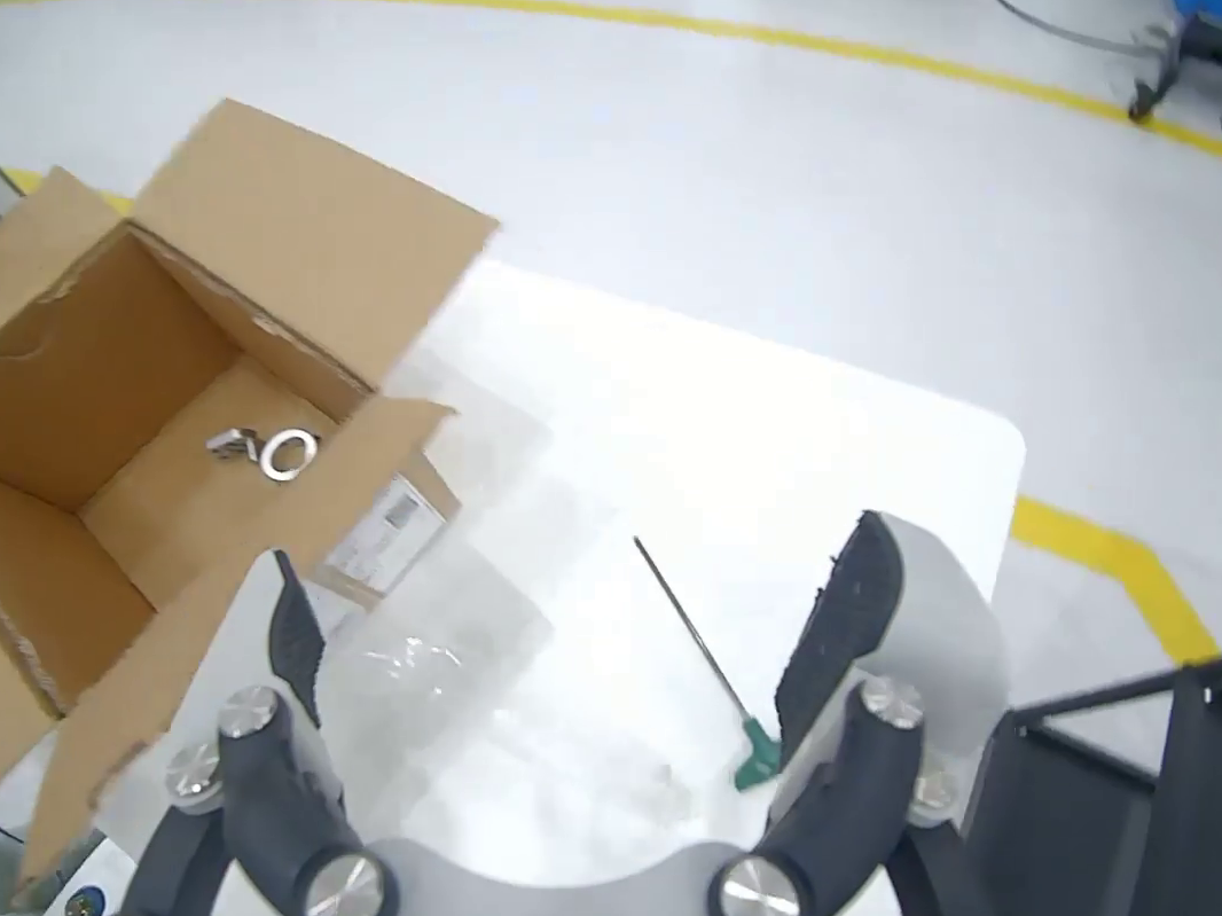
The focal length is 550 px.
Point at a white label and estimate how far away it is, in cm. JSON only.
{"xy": [386, 542], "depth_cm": 38.3}
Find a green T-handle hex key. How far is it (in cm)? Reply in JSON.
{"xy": [762, 765], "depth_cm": 34.2}
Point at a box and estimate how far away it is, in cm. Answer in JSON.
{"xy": [55, 538], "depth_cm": 42.5}
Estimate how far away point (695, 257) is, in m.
1.378
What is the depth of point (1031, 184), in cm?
134.7
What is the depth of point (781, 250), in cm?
135.3
